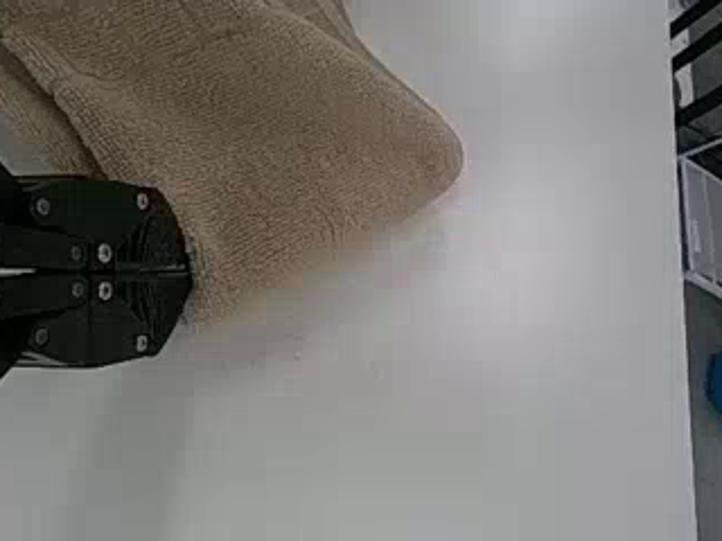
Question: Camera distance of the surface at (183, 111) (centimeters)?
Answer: 22.9 centimeters

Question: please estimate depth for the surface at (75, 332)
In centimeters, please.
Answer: 13.5 centimeters

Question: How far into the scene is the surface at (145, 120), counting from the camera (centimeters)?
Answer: 21.8 centimeters

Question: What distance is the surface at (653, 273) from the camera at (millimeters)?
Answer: 381 millimeters

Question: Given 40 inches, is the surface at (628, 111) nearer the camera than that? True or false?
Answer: True

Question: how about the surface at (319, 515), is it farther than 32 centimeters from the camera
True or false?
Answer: False

